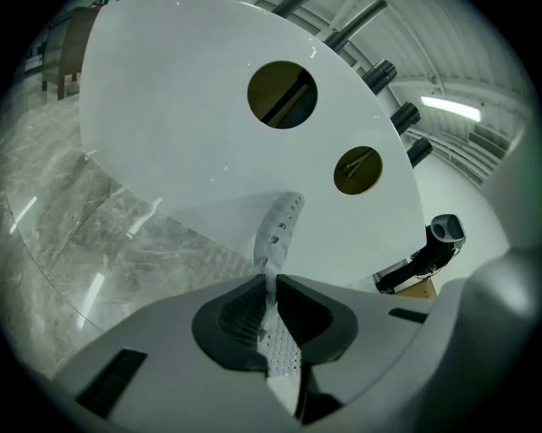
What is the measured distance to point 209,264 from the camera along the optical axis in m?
0.37

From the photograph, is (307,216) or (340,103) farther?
(307,216)

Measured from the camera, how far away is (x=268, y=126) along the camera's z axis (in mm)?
184

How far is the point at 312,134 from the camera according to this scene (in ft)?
0.60

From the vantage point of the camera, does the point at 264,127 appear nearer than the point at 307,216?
Yes

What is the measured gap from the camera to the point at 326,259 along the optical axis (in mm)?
430

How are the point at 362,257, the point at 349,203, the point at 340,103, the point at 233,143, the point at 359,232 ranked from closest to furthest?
the point at 340,103
the point at 233,143
the point at 349,203
the point at 359,232
the point at 362,257

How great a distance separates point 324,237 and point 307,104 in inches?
12.66

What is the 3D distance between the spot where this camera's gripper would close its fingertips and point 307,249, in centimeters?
31.5

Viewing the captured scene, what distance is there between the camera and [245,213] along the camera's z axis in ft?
1.05

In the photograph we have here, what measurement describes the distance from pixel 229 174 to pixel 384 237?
0.49m

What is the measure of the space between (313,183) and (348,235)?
20.8 centimetres

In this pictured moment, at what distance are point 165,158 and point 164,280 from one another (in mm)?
310

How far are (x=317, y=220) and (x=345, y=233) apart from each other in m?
0.11

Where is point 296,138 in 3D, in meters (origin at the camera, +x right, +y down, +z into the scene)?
(0.043, -0.127, 0.192)

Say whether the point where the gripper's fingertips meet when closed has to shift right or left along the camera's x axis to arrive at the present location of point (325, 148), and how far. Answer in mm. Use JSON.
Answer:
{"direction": "right", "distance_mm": 87}

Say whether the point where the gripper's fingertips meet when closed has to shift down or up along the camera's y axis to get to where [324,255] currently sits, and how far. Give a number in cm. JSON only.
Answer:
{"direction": "down", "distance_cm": 9.3}

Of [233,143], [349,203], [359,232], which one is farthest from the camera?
[359,232]

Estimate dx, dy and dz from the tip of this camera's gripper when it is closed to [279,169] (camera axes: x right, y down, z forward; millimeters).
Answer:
(9, -138, 124)

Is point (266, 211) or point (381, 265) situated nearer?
point (266, 211)

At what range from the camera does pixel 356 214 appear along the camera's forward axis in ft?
0.93

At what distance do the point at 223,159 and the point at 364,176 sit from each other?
0.29 meters

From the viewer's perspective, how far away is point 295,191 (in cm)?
26.3

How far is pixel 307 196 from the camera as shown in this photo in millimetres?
268

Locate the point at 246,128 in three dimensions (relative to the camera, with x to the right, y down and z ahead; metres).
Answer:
(-0.040, -0.143, 0.189)

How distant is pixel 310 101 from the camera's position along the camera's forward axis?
0.494 feet

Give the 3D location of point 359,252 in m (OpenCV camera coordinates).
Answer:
(0.315, 0.136, 0.390)
